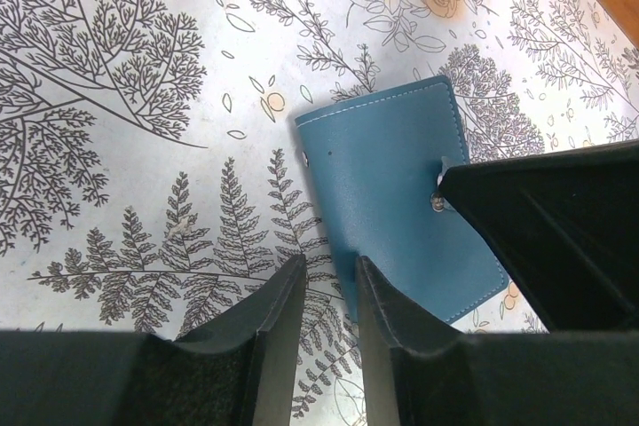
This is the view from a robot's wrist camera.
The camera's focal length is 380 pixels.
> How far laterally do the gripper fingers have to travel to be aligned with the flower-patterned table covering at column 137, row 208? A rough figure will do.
6 centimeters to the left
